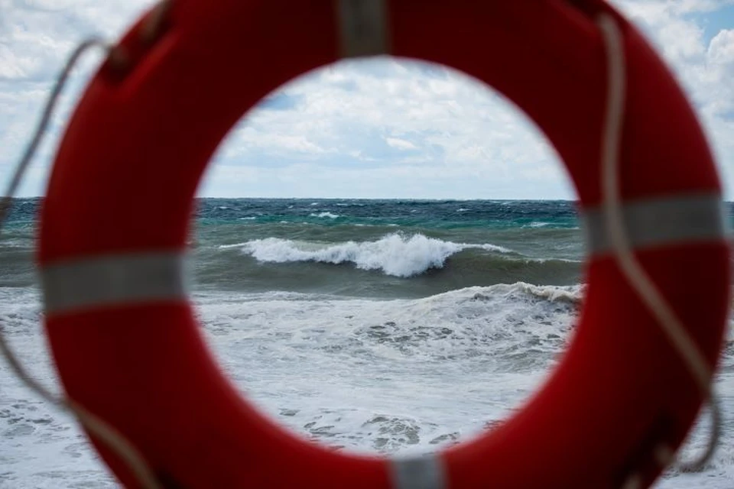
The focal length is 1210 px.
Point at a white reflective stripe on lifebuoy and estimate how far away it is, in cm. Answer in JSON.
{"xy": [112, 281], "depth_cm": 127.3}
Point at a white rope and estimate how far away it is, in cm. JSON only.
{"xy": [628, 254], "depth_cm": 123.5}
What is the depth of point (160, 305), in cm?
129.0
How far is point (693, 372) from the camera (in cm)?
125.3
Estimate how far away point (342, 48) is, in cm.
130.7
